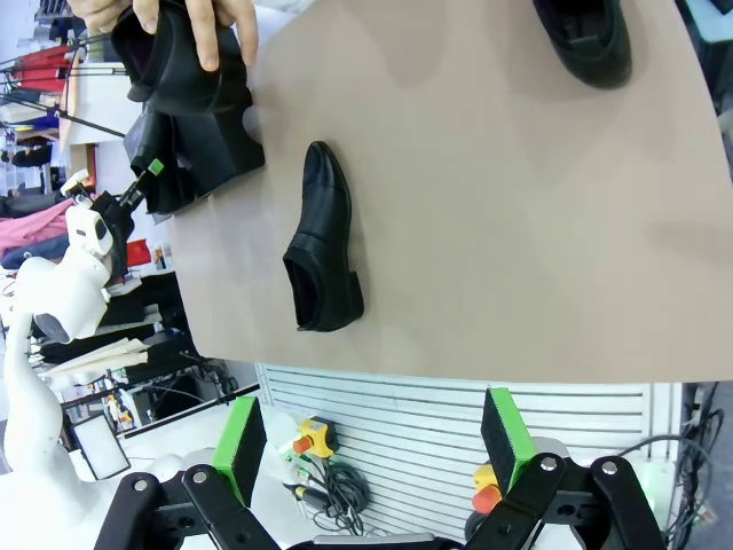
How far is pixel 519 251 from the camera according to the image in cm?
43.5

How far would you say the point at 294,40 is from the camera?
1.943ft

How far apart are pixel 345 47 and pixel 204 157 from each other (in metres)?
0.338

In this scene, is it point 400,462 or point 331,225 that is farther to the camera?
point 400,462

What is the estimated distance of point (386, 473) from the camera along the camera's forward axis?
88.1cm

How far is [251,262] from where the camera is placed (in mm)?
801

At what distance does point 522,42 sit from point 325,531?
127.0cm

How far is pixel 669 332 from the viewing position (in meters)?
0.335

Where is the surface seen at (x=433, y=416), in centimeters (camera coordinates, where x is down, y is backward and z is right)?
(25.3, -74.9, 12.9)

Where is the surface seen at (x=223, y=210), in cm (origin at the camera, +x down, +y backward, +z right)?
(-15.2, -83.6, -29.8)

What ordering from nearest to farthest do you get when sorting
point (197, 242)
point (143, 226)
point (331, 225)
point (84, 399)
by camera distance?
point (331, 225), point (197, 242), point (84, 399), point (143, 226)

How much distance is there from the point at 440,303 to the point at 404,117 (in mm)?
240

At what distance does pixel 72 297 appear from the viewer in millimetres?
509

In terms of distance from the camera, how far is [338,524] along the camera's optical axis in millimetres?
1018

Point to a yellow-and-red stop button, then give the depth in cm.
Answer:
(308,442), 94.1 cm

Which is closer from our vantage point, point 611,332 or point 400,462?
point 611,332

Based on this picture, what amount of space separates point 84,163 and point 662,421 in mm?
7483

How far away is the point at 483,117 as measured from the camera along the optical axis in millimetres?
426
